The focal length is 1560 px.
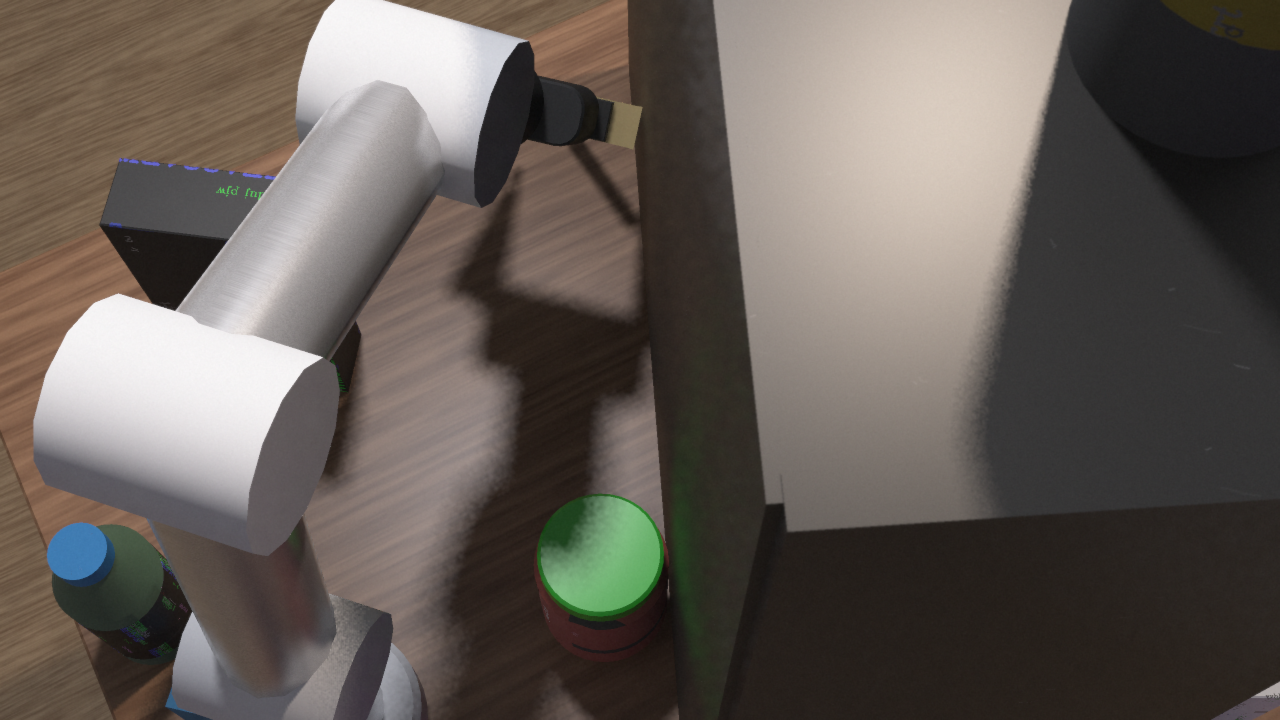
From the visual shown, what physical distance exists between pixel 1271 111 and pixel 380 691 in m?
0.644

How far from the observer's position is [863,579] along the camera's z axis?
0.340 m

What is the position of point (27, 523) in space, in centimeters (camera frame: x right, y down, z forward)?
(-72.6, 19.4, 185.0)

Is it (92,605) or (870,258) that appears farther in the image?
(92,605)

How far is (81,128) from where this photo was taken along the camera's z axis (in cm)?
206.6

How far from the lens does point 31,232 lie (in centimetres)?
200.5

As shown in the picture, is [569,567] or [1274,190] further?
[569,567]

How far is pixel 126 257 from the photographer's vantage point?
0.830 meters

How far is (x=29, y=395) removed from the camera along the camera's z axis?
0.973 m

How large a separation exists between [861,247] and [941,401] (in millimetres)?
38

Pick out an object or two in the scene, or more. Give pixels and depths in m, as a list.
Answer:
- jar (602,577): 0.819 m

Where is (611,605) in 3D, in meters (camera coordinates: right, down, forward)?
(-0.015, 0.128, 0.813)

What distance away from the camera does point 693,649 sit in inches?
25.84

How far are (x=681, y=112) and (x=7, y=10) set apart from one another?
1906mm

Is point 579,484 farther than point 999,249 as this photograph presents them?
Yes

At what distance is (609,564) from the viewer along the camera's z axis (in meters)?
0.821

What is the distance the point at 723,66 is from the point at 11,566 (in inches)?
66.66

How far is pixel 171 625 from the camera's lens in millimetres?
869
